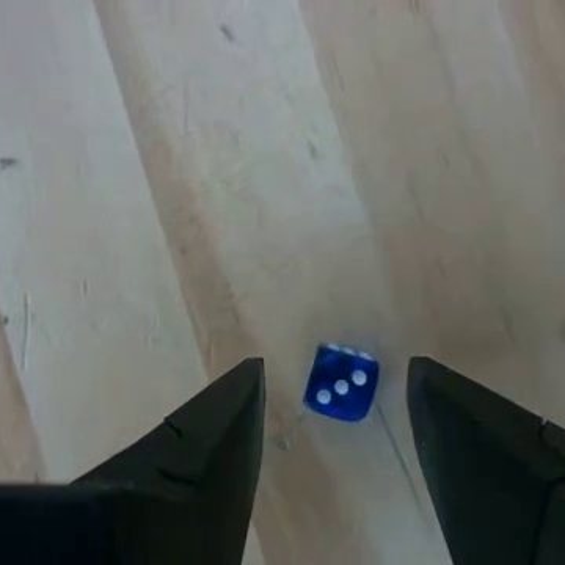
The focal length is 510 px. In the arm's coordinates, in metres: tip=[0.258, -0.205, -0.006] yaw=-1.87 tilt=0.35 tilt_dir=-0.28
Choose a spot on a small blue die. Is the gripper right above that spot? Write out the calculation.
Small blue die: pixel (339, 394)
Spot straight below the gripper: (340, 375)
Error right in the picture ≈ 0.000 m
Error up in the picture ≈ -0.003 m
Picture right, in the arm's axes = (cos(yaw), sin(yaw)) = (cos(-1.87), sin(-1.87)) = (-0.295, -0.956)
Picture up, in the arm's axes = (-sin(yaw), cos(yaw)) = (0.956, -0.295)
Move = error right · picture right + error up · picture up = 0.000 · (-0.295, -0.956) + (-0.003) · (0.956, -0.295) = (-0.003, 0.001) m
Target = tip + move = (0.258, -0.205) + (-0.003, 0.001) = (0.255, -0.204) m
Length of the move = √((-0.003)² + 0.001²) = 0.003 m
Lined up (within 0.02 m)? 0.003 < 0.02, so yes
